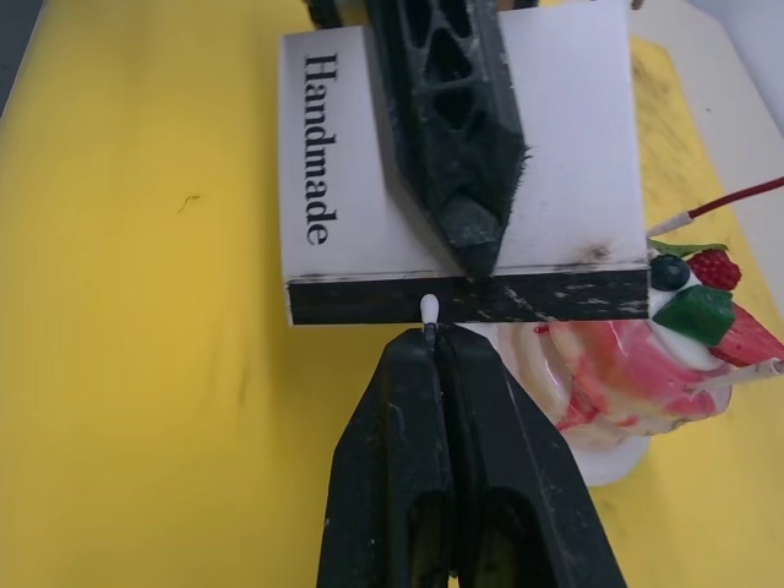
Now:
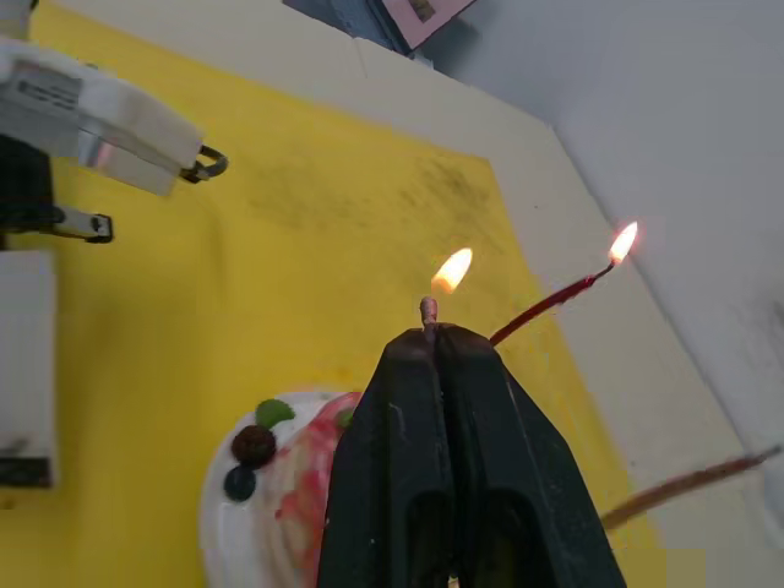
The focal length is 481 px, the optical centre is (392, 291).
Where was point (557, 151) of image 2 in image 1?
[732, 55]
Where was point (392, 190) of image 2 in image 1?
hidden
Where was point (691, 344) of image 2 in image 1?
out of view
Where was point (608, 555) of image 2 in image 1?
on the gripper
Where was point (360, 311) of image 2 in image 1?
hidden
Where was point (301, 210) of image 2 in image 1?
hidden
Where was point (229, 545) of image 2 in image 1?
hidden
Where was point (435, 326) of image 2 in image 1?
on the gripper
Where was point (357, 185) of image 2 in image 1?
hidden
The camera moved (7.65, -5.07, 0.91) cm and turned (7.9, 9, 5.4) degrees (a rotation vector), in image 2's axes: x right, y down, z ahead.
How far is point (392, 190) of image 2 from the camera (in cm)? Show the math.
In image 1: hidden, so can't triangulate
Estimated depth ≈ 43.9 cm
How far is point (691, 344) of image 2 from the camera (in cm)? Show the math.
In image 1: out of view, so can't triangulate
Estimated depth ≈ 61.4 cm
